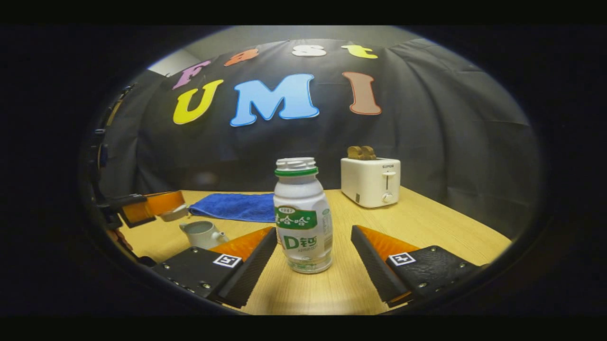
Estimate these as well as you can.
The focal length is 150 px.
Find the depth of the surface at column 296, row 83. Answer in m. 0.454
Give a pixel on a bottle, and its distance along the optical axis in m. It may not be in the frame, in which case answer None. column 301, row 215, 0.132 meters
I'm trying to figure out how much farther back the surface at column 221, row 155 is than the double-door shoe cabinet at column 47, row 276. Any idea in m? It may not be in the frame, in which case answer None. None
Which one's further back, the surface at column 321, row 193 or the surface at column 241, row 270? surface at column 321, row 193
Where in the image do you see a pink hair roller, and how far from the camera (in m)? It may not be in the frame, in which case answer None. None
